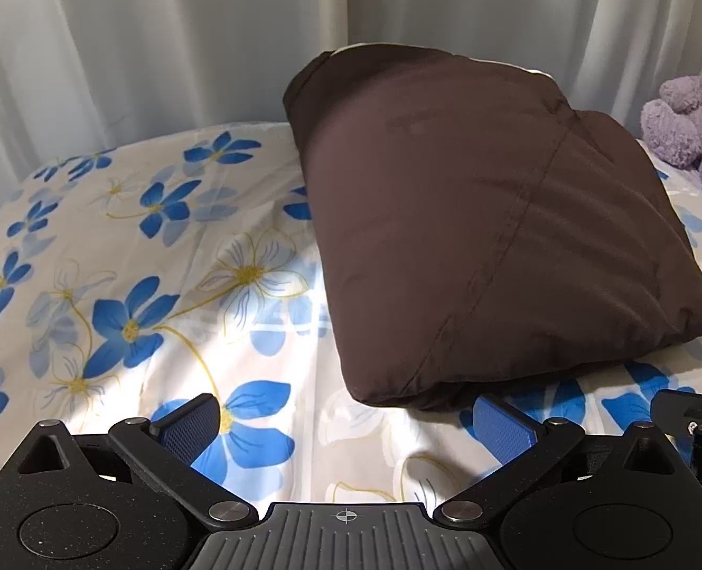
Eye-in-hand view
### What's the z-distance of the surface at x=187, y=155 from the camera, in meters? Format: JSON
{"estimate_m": 0.481}

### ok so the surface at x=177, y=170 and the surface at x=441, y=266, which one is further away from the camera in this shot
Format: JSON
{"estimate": "surface at x=177, y=170"}

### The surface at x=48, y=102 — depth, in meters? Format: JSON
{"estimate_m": 0.485}

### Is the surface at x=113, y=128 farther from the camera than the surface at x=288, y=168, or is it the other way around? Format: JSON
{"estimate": "surface at x=113, y=128"}

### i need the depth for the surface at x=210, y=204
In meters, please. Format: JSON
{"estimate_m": 0.402}

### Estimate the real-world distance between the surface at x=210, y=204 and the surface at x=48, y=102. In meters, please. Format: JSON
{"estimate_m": 0.453}

